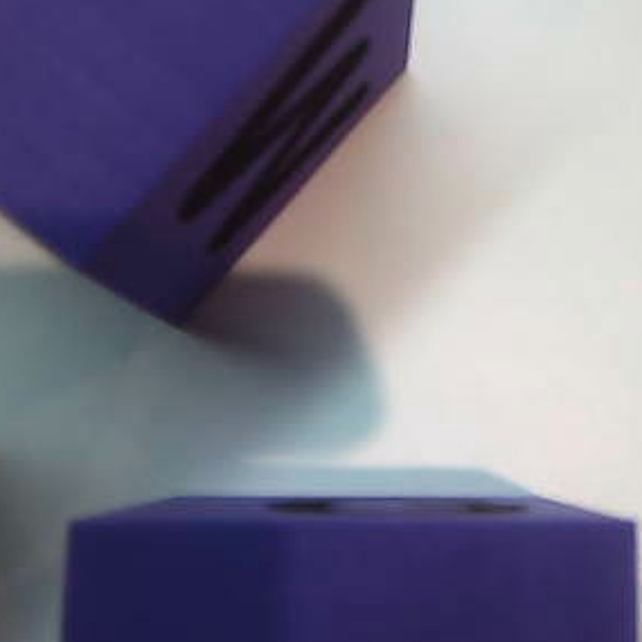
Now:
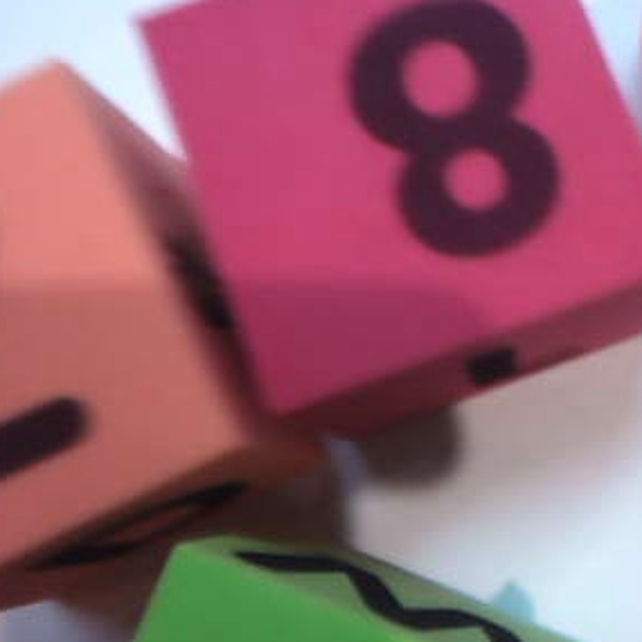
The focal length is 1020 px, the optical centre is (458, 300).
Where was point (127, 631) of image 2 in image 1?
out of view
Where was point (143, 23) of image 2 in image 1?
out of view
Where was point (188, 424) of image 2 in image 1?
out of view
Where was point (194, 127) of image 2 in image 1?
out of view
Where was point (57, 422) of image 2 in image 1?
out of view
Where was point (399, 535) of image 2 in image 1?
out of view
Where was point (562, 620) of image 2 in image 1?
out of view
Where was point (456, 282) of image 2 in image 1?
out of view
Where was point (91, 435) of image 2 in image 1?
out of view
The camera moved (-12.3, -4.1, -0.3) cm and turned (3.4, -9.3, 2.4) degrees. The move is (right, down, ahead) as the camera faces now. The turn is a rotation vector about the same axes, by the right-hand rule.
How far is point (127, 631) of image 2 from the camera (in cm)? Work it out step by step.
Same point in image 1: out of view, so can't triangulate
Depth by eye ≈ 15.7 cm
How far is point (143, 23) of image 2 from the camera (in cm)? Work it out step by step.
Same point in image 1: out of view, so can't triangulate
Depth by eye ≈ 12.0 cm
